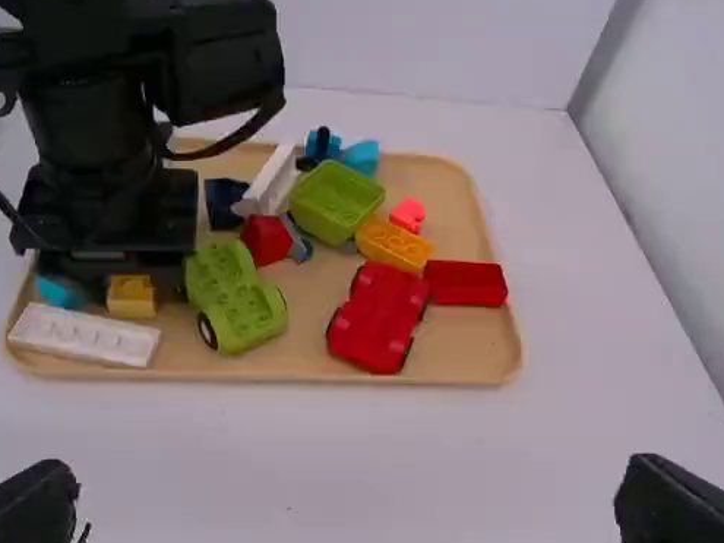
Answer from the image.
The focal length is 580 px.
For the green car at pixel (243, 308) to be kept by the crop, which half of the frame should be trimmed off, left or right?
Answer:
Right.
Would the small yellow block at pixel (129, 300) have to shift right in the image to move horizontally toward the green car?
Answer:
Yes.
